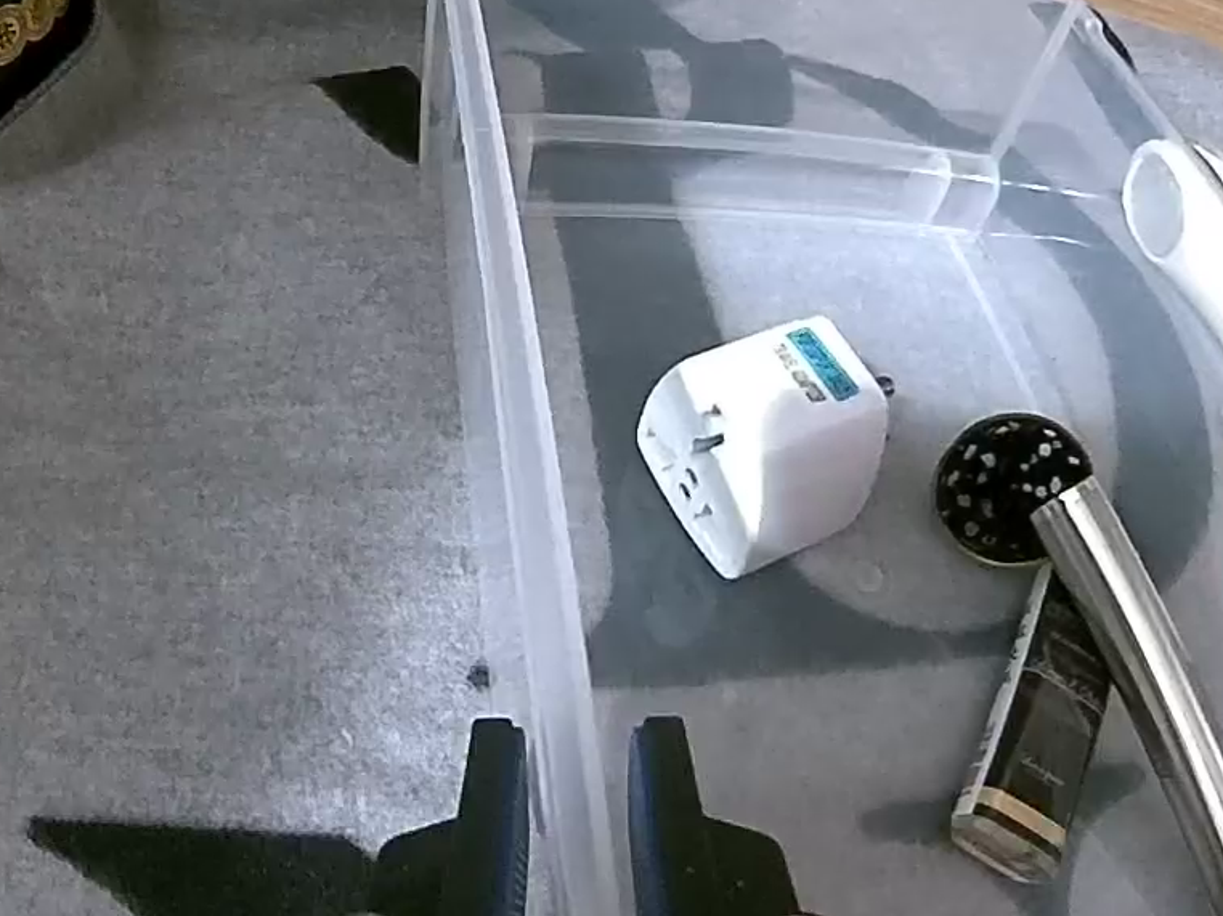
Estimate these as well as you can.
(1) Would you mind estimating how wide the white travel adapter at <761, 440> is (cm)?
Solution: about 4.2 centimetres
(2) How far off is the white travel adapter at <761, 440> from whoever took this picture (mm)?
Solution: about 156 millimetres
